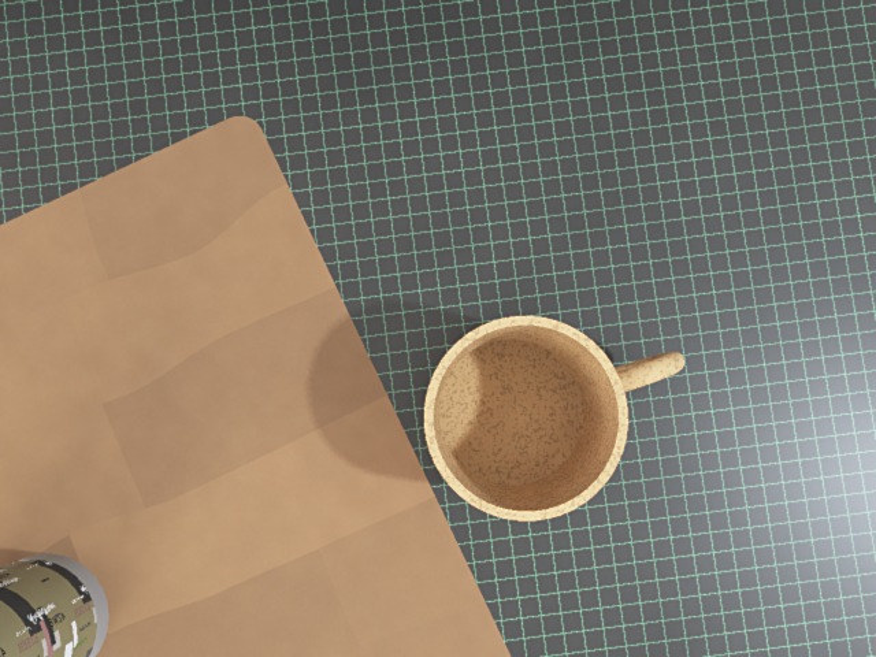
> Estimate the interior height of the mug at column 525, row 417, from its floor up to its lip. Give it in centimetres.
7.8
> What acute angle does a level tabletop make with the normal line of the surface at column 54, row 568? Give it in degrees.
0
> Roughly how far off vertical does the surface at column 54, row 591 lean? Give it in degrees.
0
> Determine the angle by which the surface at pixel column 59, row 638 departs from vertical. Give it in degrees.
0
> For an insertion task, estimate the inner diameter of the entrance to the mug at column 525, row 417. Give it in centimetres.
8.3
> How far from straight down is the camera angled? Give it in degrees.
4
